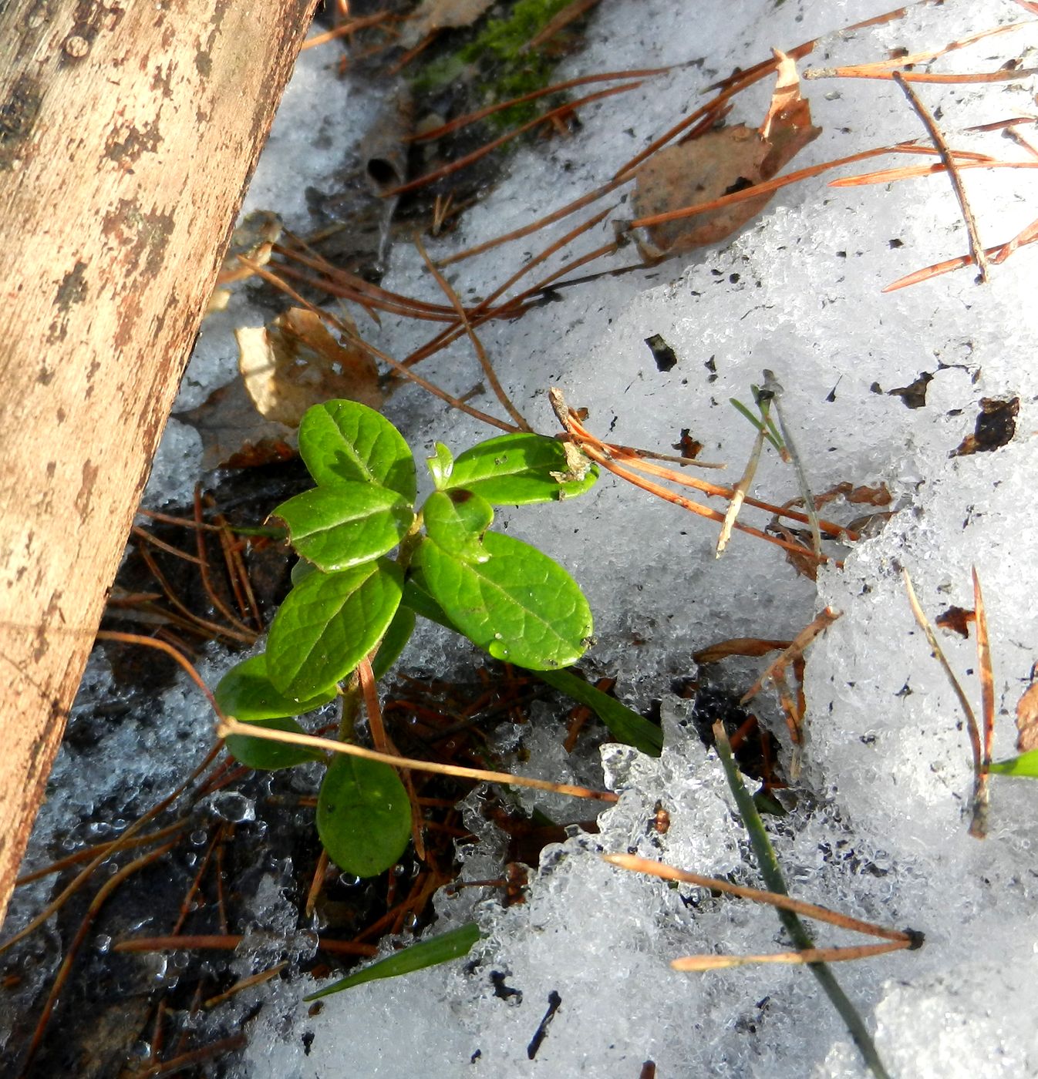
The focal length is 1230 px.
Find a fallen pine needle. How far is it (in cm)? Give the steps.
Position in the image: (404, 761)
Edges: (220, 725), (618, 800)
Size in pixels = sqrt((618 - 220)^2 + (800 - 725)^2) = 405 px
Actual size ≈ 5.1 cm
Distance = focal length * actual size / size in pixels = 1230 * 5.1 / 405 = 15.5 cm
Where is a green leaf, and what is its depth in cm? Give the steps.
Position in the image: (410, 958)
Edges: (304, 1000), (477, 932)
Size in pixels = sqrt((477 - 304)^2 + (1000 - 932)^2) = 186 px
Actual size ≈ 2.4 cm
Distance = focal length * actual size / size in pixels = 1230 * 2.4 / 186 = 15.9 cm
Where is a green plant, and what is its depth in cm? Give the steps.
Position in the image: (391, 595)
Edges: (317, 825), (501, 436)
Size in pixels = sqrt((501 - 317)^2 + (825 - 436)^2) = 430 px
Actual size ≈ 5.3 cm
Distance = focal length * actual size / size in pixels = 1230 * 5.3 / 430 = 15.2 cm
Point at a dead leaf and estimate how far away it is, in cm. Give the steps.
Position in the image: (720, 173)
Edges: (638, 244), (803, 99)
Size in pixels = sqrt((803 - 638)^2 + (244 - 99)^2) = 220 px
Actual size ≈ 3.6 cm
Distance = focal length * actual size / size in pixels = 1230 * 3.6 / 220 = 20.1 cm
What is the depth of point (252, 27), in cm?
16.2
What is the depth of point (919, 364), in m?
0.171
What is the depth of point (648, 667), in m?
0.179
